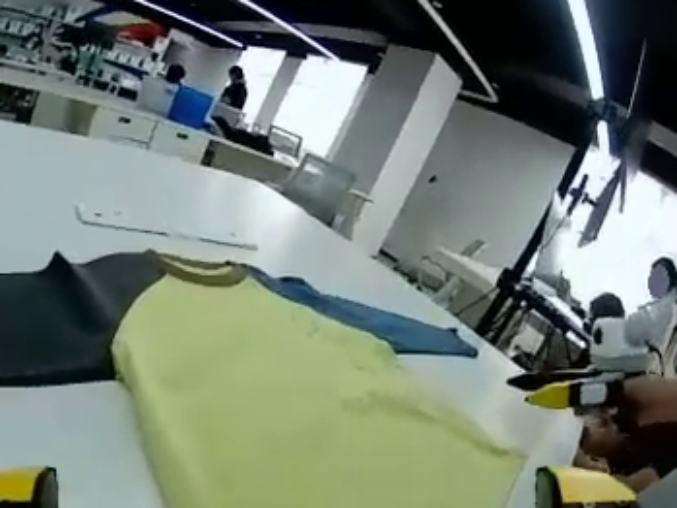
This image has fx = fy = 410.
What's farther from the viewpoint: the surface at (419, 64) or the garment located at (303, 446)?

the surface at (419, 64)

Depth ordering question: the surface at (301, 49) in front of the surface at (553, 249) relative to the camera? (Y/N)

N

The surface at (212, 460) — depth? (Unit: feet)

0.7 feet

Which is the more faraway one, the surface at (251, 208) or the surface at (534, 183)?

the surface at (534, 183)

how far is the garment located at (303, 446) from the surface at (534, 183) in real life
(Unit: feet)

16.7 feet

